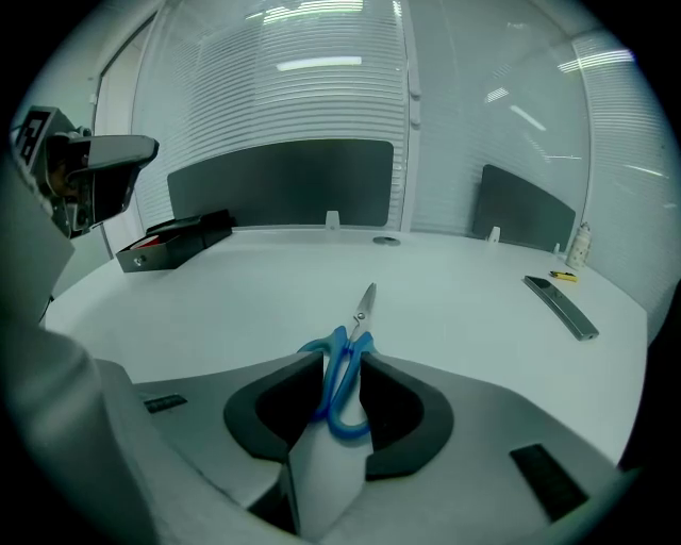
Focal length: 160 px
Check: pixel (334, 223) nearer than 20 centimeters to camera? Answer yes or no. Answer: No
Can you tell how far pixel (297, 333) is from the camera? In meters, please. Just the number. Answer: 0.142
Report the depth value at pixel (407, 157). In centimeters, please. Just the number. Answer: 38.0
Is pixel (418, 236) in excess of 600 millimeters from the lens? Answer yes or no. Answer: No
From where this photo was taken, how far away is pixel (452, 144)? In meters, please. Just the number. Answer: 0.346
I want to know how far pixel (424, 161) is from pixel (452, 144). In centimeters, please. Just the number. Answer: 11.7
